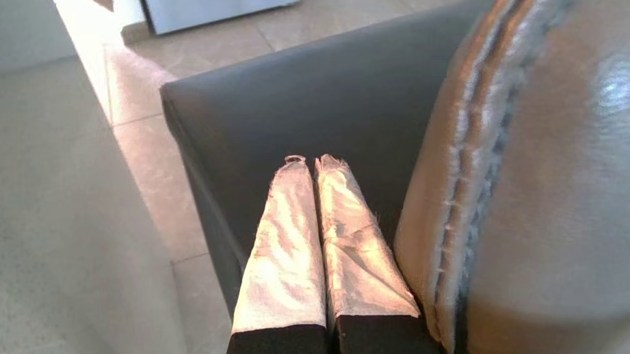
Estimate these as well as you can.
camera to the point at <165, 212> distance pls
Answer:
114.6 centimeters.
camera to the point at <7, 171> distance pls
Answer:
27.1 centimeters.
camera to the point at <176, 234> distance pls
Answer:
109.4 centimeters.
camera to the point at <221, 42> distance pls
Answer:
183.8 centimeters.
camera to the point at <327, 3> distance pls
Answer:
205.5 centimeters.
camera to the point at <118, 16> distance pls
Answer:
173.5 centimeters.
